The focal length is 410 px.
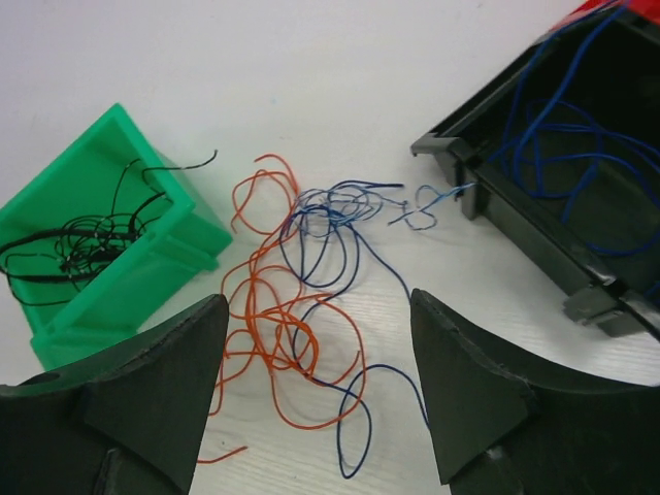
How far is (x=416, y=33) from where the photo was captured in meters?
0.34

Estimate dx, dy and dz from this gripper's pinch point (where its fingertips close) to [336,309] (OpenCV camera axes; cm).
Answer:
(0.9, 2.3, 14.1)

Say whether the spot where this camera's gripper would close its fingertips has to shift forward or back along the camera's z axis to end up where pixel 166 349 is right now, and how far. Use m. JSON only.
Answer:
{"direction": "back", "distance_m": 0.054}

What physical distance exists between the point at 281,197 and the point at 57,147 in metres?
0.27

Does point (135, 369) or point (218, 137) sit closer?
point (135, 369)

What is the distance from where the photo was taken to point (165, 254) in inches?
10.68

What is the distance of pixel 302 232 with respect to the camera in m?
0.32

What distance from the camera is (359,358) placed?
276 mm

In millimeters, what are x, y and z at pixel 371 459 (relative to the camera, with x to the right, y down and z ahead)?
(25, 132, 256)

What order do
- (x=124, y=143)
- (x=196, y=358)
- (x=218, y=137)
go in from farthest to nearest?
(x=218, y=137)
(x=124, y=143)
(x=196, y=358)

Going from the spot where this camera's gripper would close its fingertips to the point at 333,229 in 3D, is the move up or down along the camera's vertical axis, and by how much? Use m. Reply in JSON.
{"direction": "up", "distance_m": 0.035}

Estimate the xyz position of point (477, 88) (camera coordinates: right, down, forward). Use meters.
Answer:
(0.112, -0.124, 0.310)

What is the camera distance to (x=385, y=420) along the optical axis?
260 millimetres

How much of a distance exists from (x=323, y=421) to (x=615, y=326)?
183 millimetres

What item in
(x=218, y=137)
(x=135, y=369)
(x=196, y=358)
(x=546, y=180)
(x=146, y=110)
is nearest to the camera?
(x=135, y=369)

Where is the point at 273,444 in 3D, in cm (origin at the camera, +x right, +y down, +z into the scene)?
(-3.9, 13.2, 27.5)

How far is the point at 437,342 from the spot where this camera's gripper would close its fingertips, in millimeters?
51

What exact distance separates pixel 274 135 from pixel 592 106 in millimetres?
237

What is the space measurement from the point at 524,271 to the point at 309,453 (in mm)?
184

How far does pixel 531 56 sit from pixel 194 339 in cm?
26.9

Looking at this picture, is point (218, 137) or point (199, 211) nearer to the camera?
point (199, 211)

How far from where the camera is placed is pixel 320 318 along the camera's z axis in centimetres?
29.2

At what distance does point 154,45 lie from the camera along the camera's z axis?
0.43 metres

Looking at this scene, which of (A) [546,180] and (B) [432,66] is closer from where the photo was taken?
(A) [546,180]

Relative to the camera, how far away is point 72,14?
1.579ft

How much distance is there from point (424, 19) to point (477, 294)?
0.780ft

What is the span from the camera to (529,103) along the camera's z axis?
0.899ft
